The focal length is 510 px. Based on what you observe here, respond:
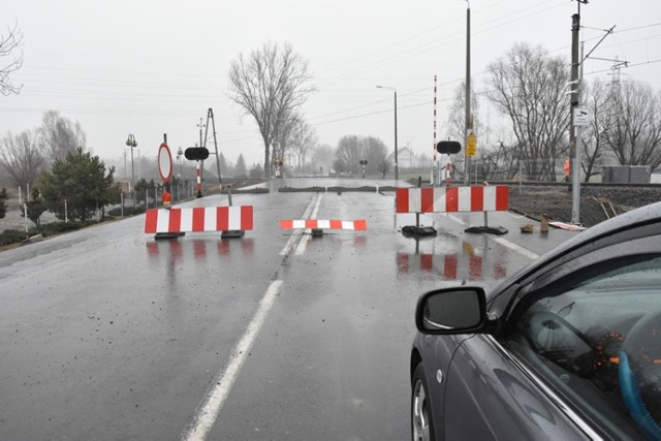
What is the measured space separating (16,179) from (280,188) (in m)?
38.4

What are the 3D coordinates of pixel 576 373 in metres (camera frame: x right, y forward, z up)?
(0.79, 1.62, -0.49)

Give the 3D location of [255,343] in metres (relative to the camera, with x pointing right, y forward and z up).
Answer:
(-0.70, 4.75, -1.15)

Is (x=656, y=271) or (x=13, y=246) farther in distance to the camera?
(x=13, y=246)

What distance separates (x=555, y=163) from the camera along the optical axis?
39.5 m

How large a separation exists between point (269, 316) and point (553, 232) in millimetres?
8154

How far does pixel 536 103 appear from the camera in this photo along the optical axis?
5234cm

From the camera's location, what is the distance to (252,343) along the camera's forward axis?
15.6 feet

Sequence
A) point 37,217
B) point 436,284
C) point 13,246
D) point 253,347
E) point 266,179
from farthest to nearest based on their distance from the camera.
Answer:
point 266,179 > point 37,217 > point 13,246 > point 436,284 > point 253,347

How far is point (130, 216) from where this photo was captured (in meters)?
20.1

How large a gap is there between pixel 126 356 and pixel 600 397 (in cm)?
400

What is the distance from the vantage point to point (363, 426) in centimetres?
323

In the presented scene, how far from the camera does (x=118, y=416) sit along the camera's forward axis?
3393 millimetres

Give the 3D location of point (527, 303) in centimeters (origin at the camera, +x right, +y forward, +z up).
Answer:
(76, 196, -32)

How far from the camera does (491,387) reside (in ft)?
5.80

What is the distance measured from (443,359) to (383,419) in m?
1.23

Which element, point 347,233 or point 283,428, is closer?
point 283,428

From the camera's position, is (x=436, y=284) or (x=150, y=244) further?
(x=150, y=244)

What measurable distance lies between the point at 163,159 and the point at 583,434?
448 inches

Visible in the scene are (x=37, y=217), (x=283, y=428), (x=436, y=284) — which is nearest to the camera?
(x=283, y=428)

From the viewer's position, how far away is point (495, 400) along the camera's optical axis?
5.55 feet

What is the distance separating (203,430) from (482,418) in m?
2.09

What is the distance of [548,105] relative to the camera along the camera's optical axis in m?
51.4
